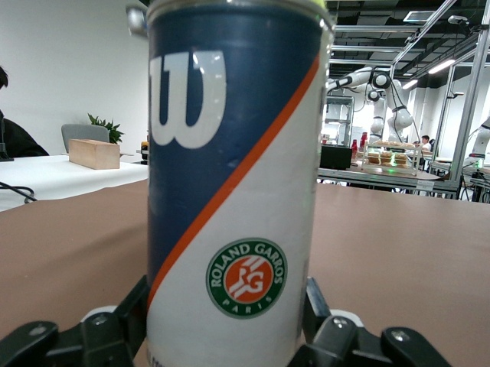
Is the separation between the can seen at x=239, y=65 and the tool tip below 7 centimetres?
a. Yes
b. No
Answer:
b.
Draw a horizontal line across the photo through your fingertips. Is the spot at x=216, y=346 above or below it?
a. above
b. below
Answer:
b.
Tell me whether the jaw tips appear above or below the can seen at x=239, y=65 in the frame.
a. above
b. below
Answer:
b.
